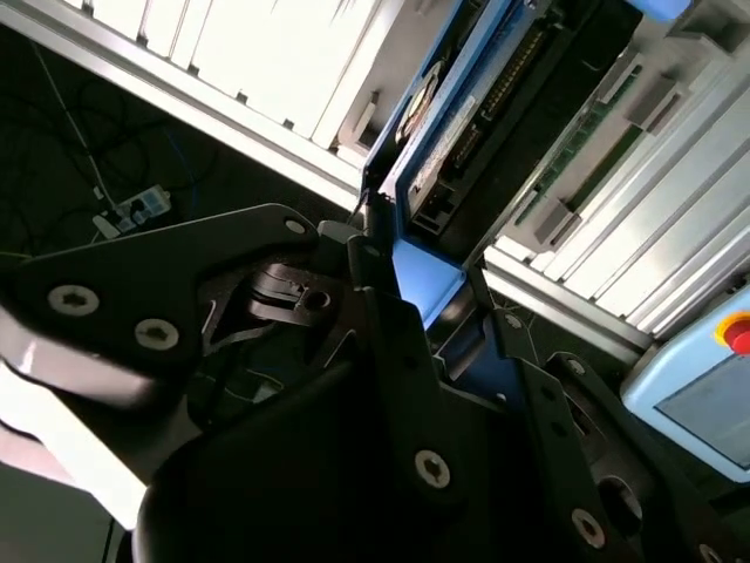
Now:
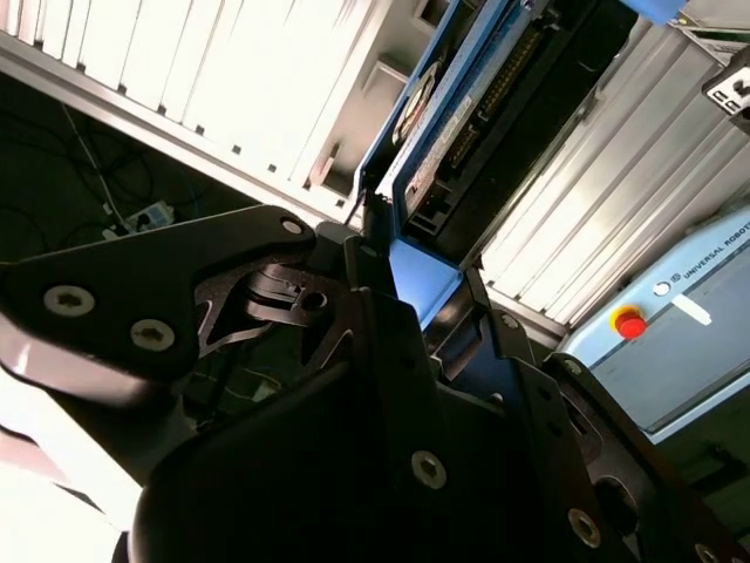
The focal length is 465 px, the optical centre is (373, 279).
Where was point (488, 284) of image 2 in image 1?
[557, 282]
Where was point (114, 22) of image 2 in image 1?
out of view
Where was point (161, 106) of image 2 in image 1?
[142, 35]
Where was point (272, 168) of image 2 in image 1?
[288, 124]
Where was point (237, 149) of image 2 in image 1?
[243, 97]
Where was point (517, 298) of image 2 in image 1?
[592, 300]
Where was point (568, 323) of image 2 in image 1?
[652, 332]
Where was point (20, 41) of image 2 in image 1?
out of view
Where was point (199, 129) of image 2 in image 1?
[194, 69]
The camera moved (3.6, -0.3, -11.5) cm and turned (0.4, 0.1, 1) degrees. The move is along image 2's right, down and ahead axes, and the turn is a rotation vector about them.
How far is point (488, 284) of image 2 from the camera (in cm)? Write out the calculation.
Match in image 1: (557, 282)
Lens distortion: small
Without the rotation = (557, 282) rotated by (-0.4, -0.1, -1) degrees = (556, 282)
Disparity in x = 556 − 488 = 68 px
Pixels from centre = 556 − 373 = 183 px
Depth = (focal length × move right − pixels from centre × move ahead) ÷ disparity = (465 × 3.6 − 183 × (-11.5)) ÷ 68 = (1674 − (-2104.5)) ÷ 68 = 3778.5 ÷ 68 = 55.6 cm
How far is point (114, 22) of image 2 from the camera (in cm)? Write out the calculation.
Match in image 1: out of view, so can't triangulate
Depth ≈ 41.3 cm
